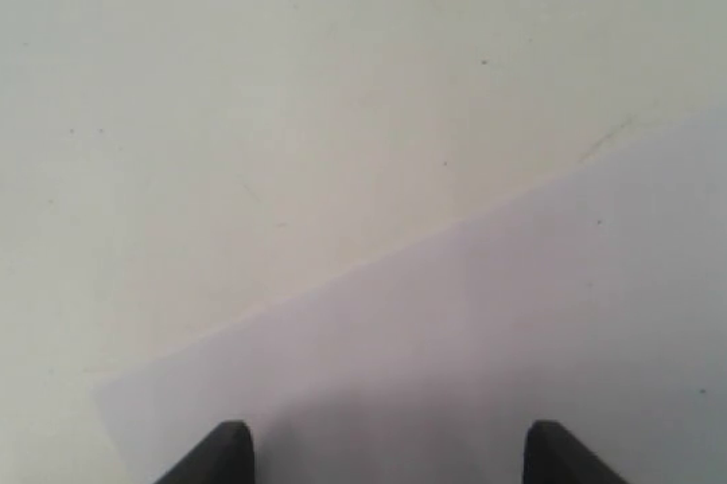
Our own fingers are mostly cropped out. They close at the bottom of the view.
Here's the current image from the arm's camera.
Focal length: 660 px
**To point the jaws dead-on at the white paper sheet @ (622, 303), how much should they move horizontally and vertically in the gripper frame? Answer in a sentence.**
The gripper should go 0.049 m to the right and 0.021 m up.

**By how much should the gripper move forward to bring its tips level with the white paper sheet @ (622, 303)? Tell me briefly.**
Estimated 0.030 m.

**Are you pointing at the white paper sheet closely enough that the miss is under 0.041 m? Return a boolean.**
false

